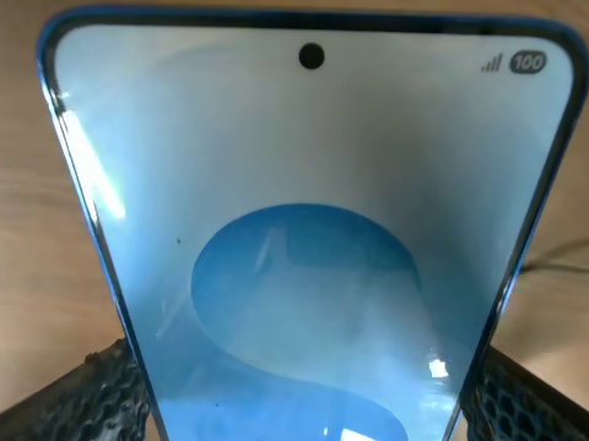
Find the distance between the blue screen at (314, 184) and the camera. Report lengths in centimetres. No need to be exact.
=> ~6 cm
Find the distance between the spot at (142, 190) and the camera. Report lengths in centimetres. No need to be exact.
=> ~7 cm
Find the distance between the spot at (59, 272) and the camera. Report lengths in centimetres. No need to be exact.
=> ~24 cm
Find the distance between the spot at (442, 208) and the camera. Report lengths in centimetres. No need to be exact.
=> ~6 cm
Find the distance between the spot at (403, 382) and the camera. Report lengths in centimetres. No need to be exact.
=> ~9 cm
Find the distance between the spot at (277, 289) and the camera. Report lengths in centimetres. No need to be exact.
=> ~7 cm
